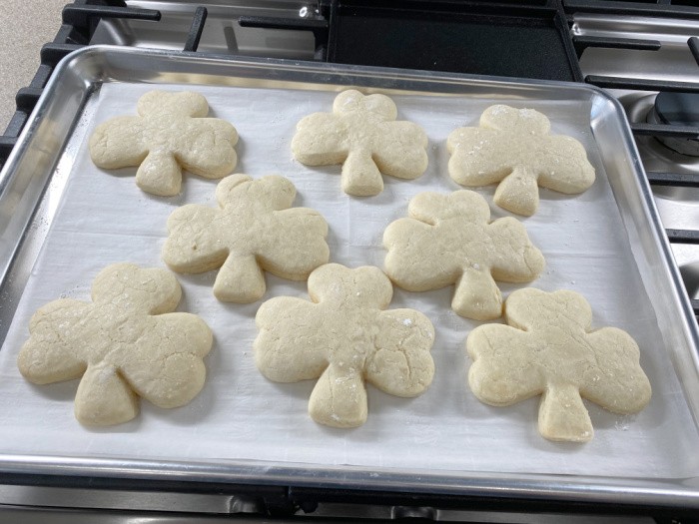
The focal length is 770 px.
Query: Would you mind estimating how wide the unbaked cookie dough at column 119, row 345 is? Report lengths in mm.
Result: 120 millimeters
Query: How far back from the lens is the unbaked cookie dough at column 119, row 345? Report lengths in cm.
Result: 47.9 centimeters
